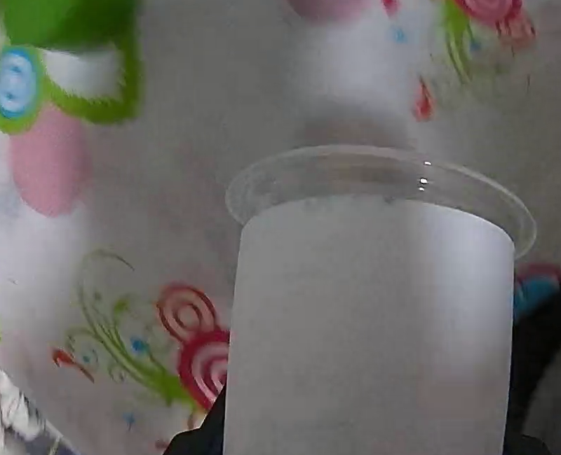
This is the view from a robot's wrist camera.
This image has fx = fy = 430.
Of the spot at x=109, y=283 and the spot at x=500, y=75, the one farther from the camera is the spot at x=109, y=283.
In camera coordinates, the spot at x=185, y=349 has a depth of 21.9 centimeters.
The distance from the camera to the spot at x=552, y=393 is 31.2 centimeters.
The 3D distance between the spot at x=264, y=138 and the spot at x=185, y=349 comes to 11.6 centimeters.
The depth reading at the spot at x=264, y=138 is 18.5 centimeters.
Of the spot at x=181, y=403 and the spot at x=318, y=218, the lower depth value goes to the spot at x=318, y=218.
